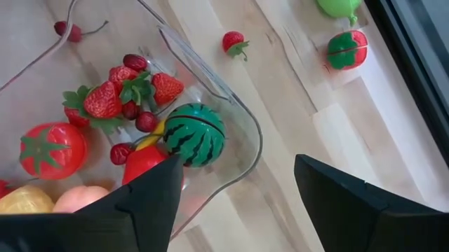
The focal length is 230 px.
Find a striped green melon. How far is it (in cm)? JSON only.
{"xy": [195, 134], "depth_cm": 20.2}
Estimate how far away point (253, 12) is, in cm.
27.6
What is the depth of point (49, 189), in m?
0.241
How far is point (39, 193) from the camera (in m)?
0.215
